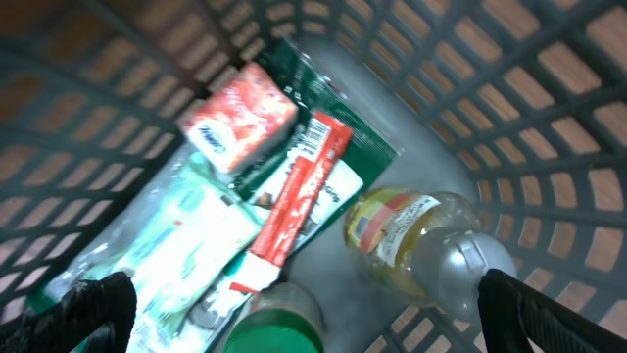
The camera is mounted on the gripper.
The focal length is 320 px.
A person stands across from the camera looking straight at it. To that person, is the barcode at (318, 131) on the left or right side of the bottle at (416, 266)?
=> right
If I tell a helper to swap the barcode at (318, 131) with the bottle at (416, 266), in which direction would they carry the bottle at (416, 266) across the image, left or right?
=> left
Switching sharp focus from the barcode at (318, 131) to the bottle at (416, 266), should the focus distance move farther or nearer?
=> nearer
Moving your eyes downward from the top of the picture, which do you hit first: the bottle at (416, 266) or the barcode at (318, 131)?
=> the barcode
